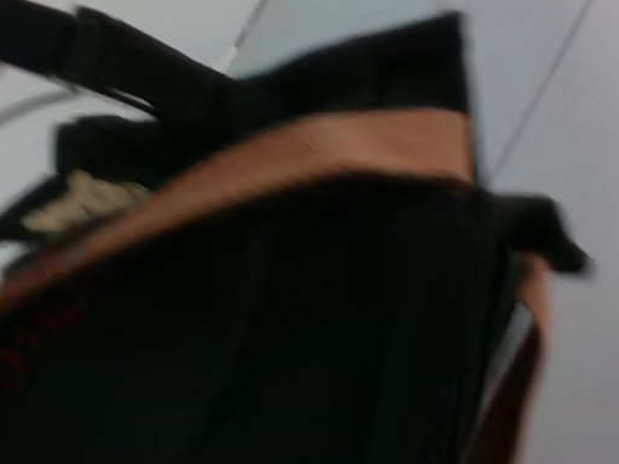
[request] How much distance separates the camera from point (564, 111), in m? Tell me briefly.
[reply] Point (564, 111) appears at a camera distance of 0.622 m.
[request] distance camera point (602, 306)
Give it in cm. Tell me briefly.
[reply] The estimated depth of point (602, 306) from the camera is 55.0 cm.
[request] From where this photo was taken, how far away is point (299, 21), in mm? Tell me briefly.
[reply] From the lens, point (299, 21) is about 819 mm away.
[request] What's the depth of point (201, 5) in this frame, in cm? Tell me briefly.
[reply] In this image, the depth of point (201, 5) is roughly 83.8 cm.
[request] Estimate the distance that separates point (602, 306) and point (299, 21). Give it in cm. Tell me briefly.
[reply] As the crow flies, point (602, 306) to point (299, 21) is 45.5 cm.
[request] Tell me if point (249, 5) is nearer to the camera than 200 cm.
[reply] Yes
